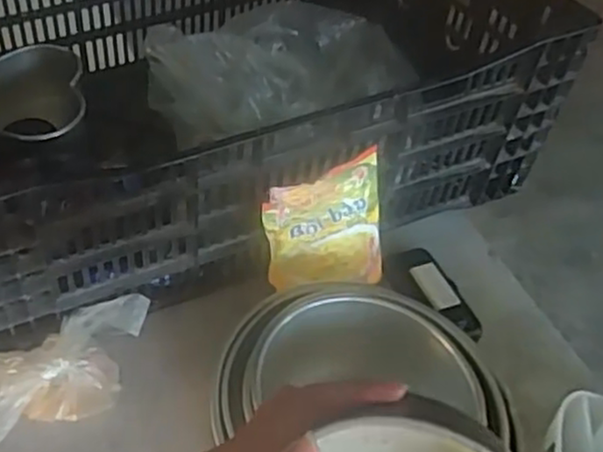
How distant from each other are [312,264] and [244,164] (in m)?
0.142

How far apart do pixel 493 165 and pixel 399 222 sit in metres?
0.111

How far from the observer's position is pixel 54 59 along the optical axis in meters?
0.799

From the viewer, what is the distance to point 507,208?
5.875 feet

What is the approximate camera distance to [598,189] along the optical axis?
1849mm

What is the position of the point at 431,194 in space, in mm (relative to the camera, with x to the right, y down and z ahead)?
(132, -36, 775)

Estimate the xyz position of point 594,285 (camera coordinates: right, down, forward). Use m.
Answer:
(0.621, 0.116, 1.707)

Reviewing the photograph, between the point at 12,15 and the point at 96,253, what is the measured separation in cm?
37.4

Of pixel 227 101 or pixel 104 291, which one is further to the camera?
pixel 227 101

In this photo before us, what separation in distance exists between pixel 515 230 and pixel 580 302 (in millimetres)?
199

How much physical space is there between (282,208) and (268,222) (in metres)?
0.020

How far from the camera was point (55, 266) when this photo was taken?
559 mm

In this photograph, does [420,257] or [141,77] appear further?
[141,77]

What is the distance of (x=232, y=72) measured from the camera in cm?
81.0

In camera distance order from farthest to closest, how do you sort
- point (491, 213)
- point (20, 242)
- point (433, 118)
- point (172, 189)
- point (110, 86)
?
point (491, 213) → point (110, 86) → point (433, 118) → point (172, 189) → point (20, 242)

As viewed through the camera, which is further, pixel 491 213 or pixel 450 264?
pixel 491 213

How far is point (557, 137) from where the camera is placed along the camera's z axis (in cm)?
191.0

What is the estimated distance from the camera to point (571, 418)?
1.843ft

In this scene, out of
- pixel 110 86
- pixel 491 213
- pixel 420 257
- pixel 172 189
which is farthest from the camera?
pixel 491 213

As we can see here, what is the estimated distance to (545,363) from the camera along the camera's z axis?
2.386 feet

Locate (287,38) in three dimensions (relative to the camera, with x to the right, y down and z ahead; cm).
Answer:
(-1.8, -23.2, 84.9)

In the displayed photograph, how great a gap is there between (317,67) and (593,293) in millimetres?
1093

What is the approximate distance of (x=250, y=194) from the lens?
0.634m
